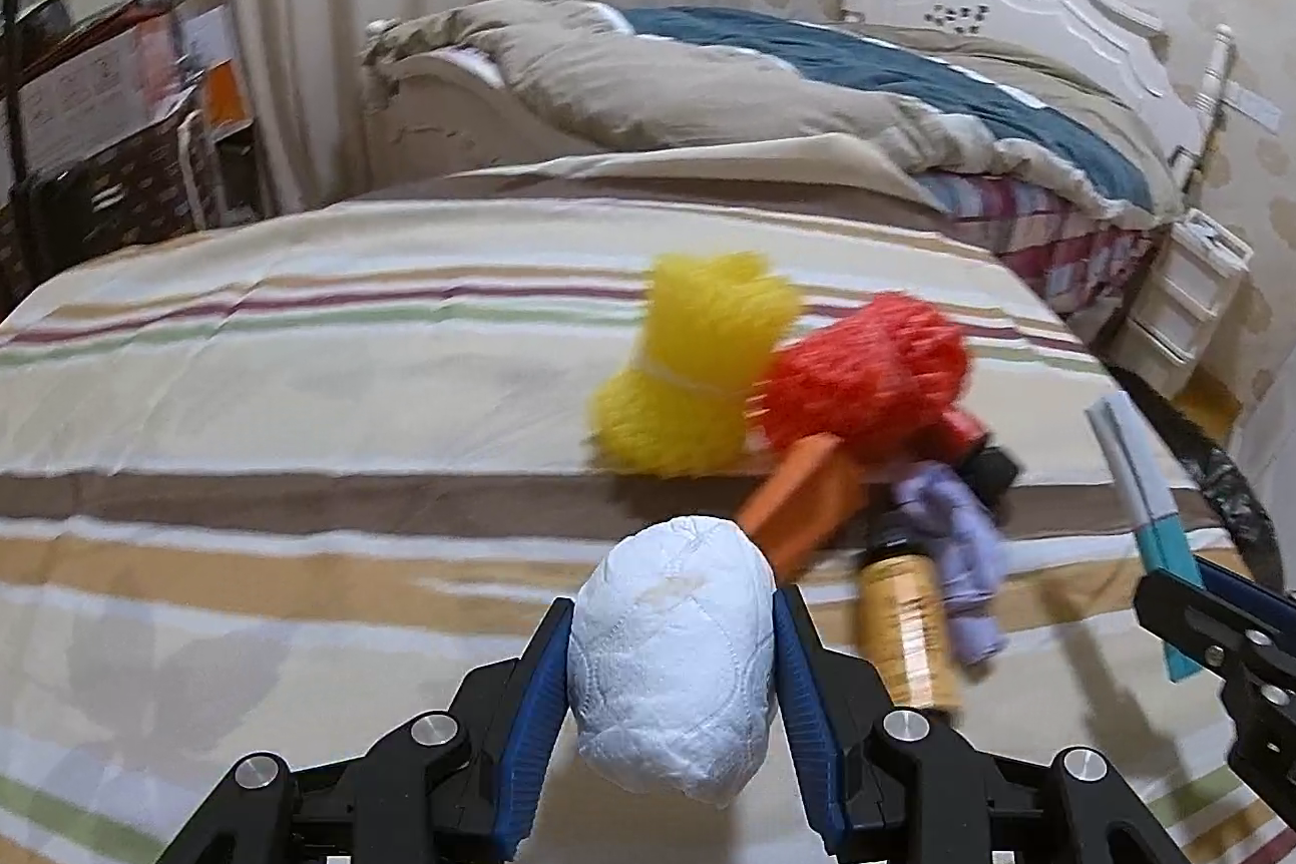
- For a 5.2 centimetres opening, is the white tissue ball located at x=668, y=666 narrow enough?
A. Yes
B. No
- A
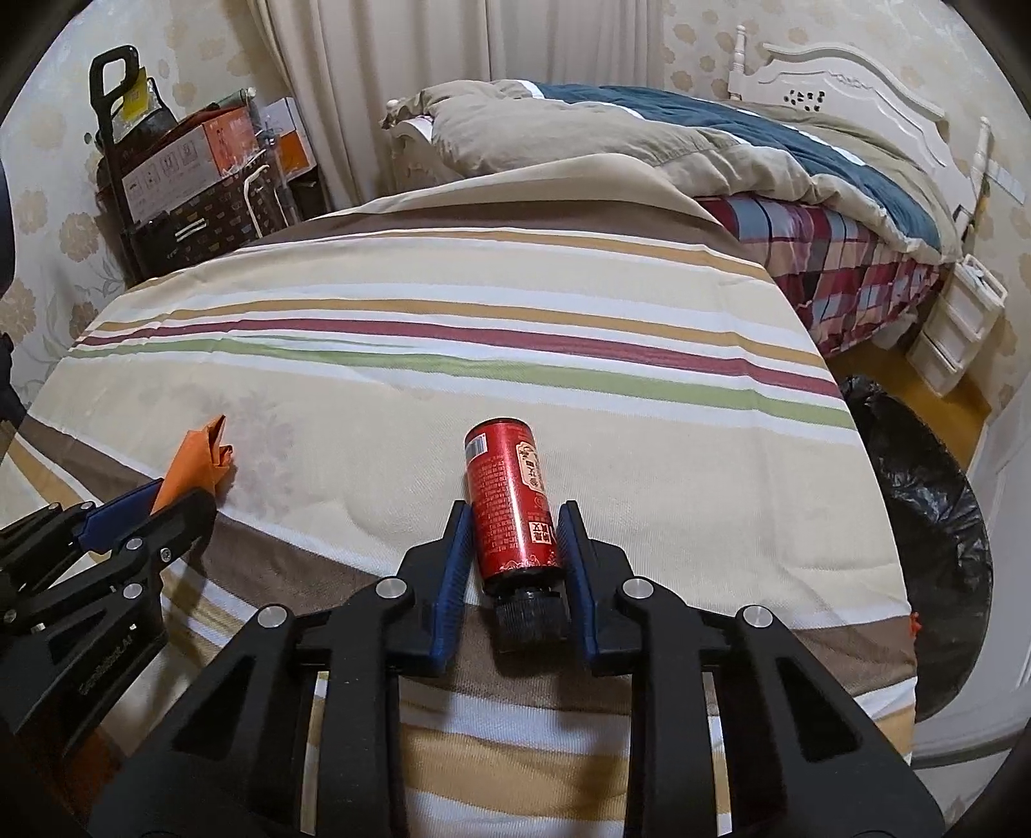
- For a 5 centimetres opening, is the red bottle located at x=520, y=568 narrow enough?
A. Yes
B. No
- A
